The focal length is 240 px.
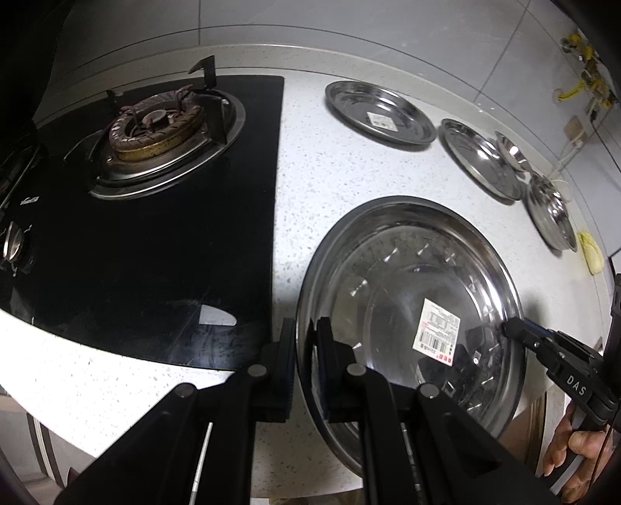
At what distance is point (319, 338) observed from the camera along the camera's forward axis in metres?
0.100

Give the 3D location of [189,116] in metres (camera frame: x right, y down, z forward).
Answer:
(-0.115, -0.141, 0.181)

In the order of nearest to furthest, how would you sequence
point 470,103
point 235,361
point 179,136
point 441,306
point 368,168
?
point 235,361, point 441,306, point 179,136, point 368,168, point 470,103

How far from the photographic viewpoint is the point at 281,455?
0.110 m

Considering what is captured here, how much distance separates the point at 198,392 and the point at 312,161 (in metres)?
0.210

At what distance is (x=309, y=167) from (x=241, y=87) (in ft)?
0.617

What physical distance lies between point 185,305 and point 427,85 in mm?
533

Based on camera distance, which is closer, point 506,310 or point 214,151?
point 506,310

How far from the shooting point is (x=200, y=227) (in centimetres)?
16.1

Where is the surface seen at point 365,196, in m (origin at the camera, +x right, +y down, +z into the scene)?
(0.053, -0.059, 0.207)

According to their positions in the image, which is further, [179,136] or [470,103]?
[470,103]

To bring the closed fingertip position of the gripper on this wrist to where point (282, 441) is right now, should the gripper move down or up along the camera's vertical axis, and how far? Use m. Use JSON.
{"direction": "down", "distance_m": 0.074}

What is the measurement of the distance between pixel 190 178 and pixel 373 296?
172 mm

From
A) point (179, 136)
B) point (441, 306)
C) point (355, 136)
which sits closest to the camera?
point (441, 306)

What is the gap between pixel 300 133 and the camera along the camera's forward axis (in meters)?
0.234

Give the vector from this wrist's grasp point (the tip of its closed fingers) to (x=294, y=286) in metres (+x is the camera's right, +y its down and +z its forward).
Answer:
(-0.009, -0.018, 0.030)

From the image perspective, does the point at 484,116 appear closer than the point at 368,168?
No

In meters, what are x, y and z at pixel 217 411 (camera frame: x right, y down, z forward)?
(-0.026, 0.044, 0.057)

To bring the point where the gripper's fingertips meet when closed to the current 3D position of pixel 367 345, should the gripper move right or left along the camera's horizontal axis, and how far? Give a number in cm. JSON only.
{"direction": "right", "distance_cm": 3.5}

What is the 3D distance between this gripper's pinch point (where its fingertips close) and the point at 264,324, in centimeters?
2.9

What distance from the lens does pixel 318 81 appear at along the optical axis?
314 millimetres

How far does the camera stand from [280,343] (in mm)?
96

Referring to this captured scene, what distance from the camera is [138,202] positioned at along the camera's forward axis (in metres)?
0.160

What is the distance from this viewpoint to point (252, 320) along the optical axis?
14.1cm

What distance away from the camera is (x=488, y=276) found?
16.0 cm

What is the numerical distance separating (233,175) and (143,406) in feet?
0.625

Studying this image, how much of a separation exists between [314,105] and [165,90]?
23.2 centimetres
